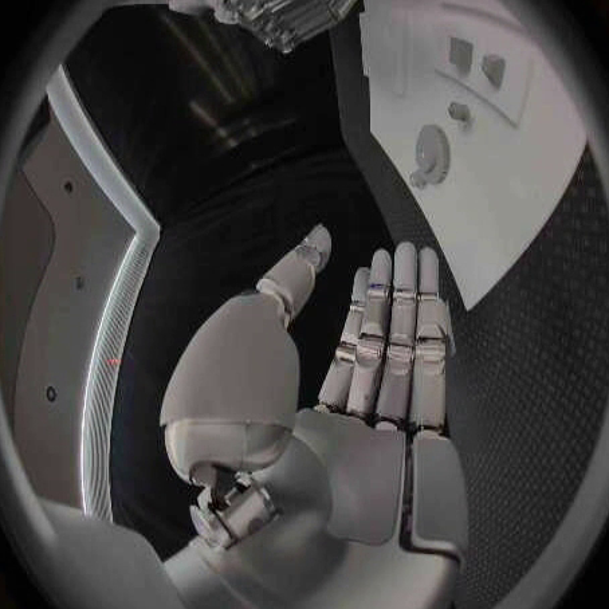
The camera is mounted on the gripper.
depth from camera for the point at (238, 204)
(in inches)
The camera is 45.7 in from the point at (238, 204).
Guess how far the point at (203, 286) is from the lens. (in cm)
98.4 cm, roughly.
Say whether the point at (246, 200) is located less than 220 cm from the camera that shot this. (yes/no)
yes
